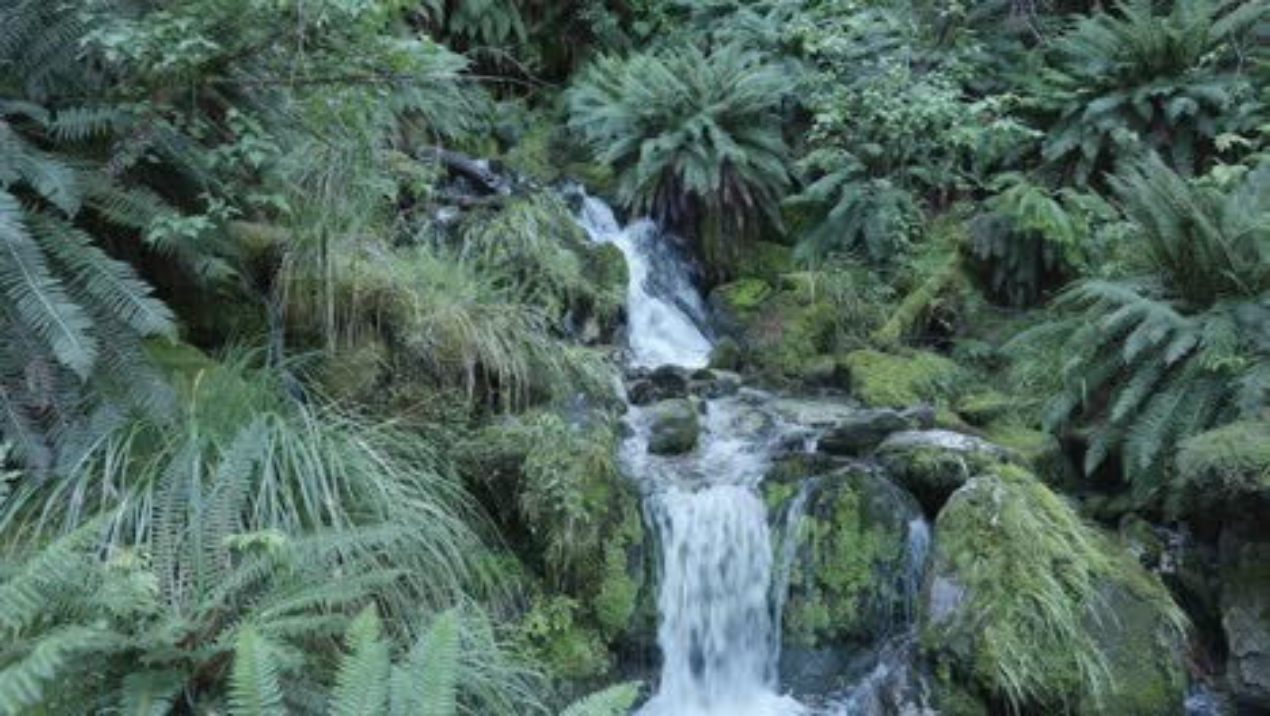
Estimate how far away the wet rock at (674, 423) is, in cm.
569.9
